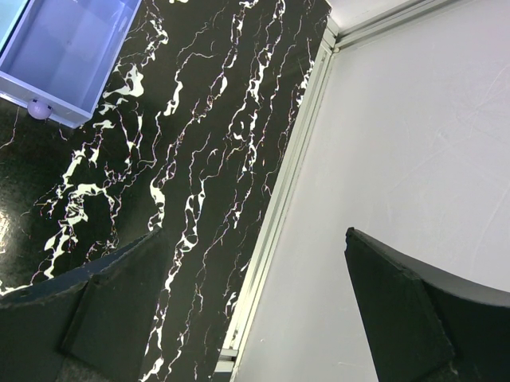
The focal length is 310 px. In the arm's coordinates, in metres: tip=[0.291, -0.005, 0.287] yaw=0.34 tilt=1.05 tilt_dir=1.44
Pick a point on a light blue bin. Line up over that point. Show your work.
Light blue bin: pixel (60, 52)
Where the gripper would land: (113, 214)
Offset right in the picture ≈ -0.056 m
Offset up in the picture ≈ 0.176 m
Picture right, in the arm's axes = (cos(yaw), sin(yaw)) = (cos(0.34), sin(0.34)) = (0.943, 0.333)
Picture up, in the arm's axes = (-sin(yaw), cos(yaw)) = (-0.333, 0.943)
Move = offset right × picture right + offset up × picture up = -0.056 × (0.943, 0.333) + 0.176 × (-0.333, 0.943) = (-0.111, 0.147) m
New position = tip + move = (0.291, -0.005) + (-0.111, 0.147) = (0.180, 0.142) m
Distance to move = √((-0.111)² + 0.147²) = 0.184 m
Already lined up (within 0.02 m)? 0.184 ≥ 0.02, so no
